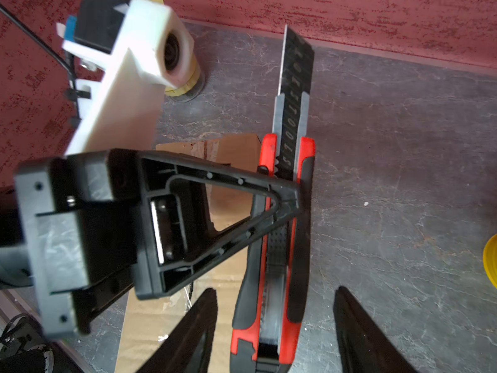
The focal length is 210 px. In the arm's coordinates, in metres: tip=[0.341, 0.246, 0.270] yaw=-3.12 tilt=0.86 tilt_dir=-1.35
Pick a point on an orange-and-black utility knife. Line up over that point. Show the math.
Orange-and-black utility knife: pixel (274, 288)
Going straight down, the gripper lands at: (280, 294)
Gap right in the picture ≈ -0.003 m
Gap up in the picture ≈ 0.003 m
Picture right, in the arm's axes = (cos(yaw), sin(yaw)) = (cos(-3.12), sin(-3.12)) = (-1.000, -0.022)
Picture up, in the arm's axes = (-sin(yaw), cos(yaw)) = (0.022, -1.000)
Move = gap right · picture right + gap up · picture up = -0.003 · (-1.000, -0.022) + 0.003 · (0.022, -1.000) = (0.003, -0.003) m
Goal = tip + move = (0.341, 0.246) + (0.003, -0.003) = (0.344, 0.243) m
Length of the move = √(0.003² + (-0.003)²) = 0.004 m
Lined up before the move (within 0.02 m)? 0.004 < 0.02, so yes
